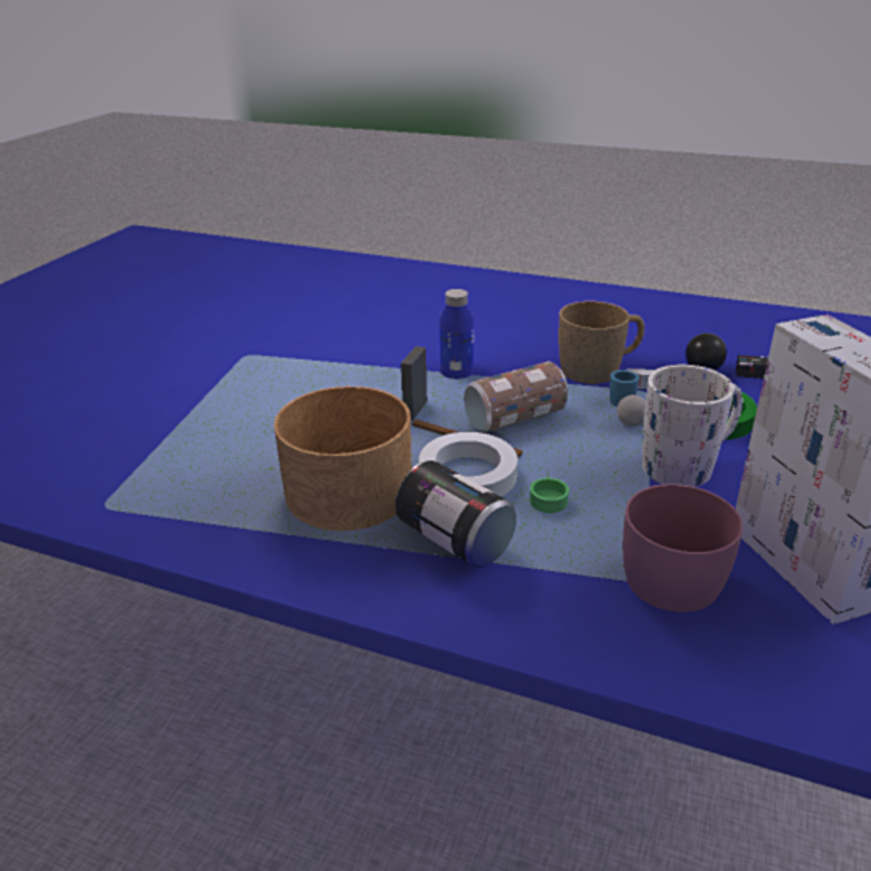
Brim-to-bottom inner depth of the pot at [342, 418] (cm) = 9.5
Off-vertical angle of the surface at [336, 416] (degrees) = 0
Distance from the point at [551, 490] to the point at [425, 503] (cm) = 17.7
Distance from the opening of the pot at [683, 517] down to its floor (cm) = 7.4
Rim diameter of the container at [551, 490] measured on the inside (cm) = 3.6
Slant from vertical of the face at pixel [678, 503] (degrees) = 2
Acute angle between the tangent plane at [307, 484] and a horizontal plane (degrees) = 89
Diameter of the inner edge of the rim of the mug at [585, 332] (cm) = 9.0
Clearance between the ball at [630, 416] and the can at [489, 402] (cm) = 6.4
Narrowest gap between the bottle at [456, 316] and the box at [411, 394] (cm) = 7.3
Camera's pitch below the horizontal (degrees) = 32
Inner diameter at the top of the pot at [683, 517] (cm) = 10.2
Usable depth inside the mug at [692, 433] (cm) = 11.1
